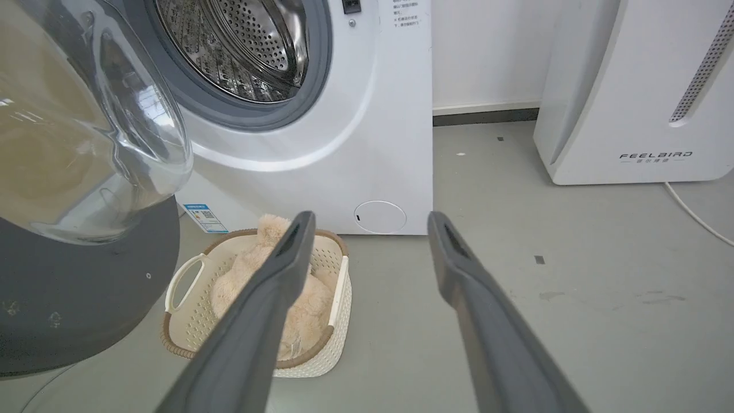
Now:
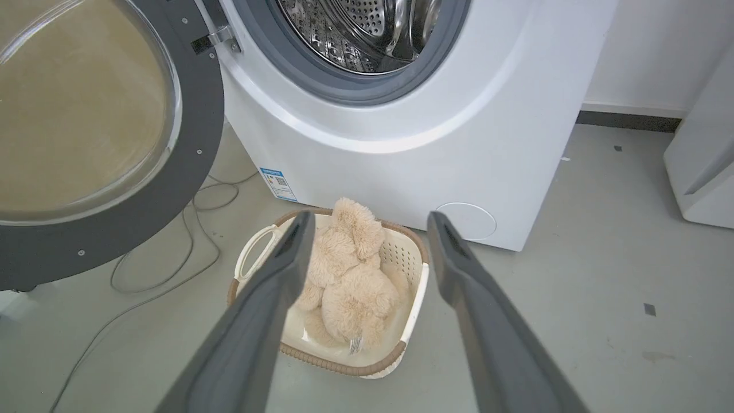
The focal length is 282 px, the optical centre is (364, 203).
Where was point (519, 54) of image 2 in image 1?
[376, 72]
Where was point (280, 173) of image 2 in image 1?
[204, 206]
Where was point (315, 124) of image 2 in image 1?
[230, 152]
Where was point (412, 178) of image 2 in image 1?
[326, 186]
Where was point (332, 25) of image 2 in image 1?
[239, 64]
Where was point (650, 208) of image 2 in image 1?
[529, 181]
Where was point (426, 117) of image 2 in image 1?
[324, 132]
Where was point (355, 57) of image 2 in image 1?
[266, 90]
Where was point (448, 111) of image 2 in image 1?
[340, 124]
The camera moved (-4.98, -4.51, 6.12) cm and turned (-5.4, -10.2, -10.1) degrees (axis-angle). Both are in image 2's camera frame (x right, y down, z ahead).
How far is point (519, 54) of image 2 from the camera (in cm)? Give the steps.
Match in image 1: (376, 72)
Lens distortion: small
Without the rotation = (376, 72) rotated by (5.4, 10.2, 10.1) degrees = (456, 42)
Shift in x = 456 - 519 = -63 px
Pixels from centre = 456 - 364 = 92 px
Depth = (focal length * move right - pixels from centre * move ahead) / shift = (282 * (-4.98) - 92 * 6.12) / (-63) = (-1404.36 - 563.04) / (-63) = -1967.4 / (-63) = 31.2 cm
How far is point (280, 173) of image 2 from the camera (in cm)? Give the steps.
Match in image 1: (204, 206)
Lens distortion: small
Without the rotation = (204, 206) rotated by (5.4, 10.2, 10.1) degrees = (268, 158)
Shift in y = 158 - 173 = -15 px
Pixels from centre = 158 - 203 = -45 px
Depth = (focal length * move down - pixels from centre * move ahead) / shift = (282 * (-4.51) - (-45) * 6.12) / (-15) = (-1271.82 - (-275.4)) / (-15) = -996.42 / (-15) = 66.4 cm
